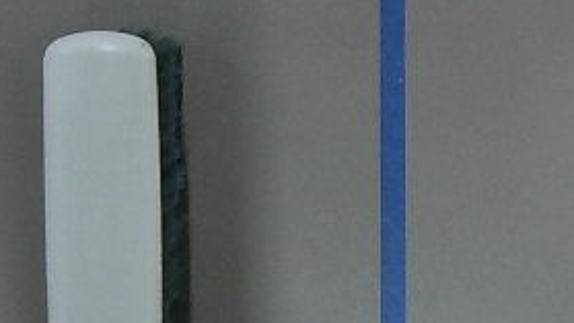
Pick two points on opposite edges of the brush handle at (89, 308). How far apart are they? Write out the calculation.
Real size: about 4.0 cm
Opposite edges: (51, 309), (160, 307)
Apparent size = sqrt((160 - 51)^2 + (309 - 307)^2) = 109 px
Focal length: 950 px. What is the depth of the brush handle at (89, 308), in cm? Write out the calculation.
Distance from the camera = focal length * real size / apparent size = 950 * 4.0 / 109 = 34.9 cm
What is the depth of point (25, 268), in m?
0.38
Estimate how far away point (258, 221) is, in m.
0.38
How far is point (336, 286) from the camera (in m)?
0.38
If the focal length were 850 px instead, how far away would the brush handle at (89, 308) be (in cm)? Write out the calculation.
Distance from the camera = focal length * real size / apparent size = 850 * 4.0 / 109 = 31.2 cm
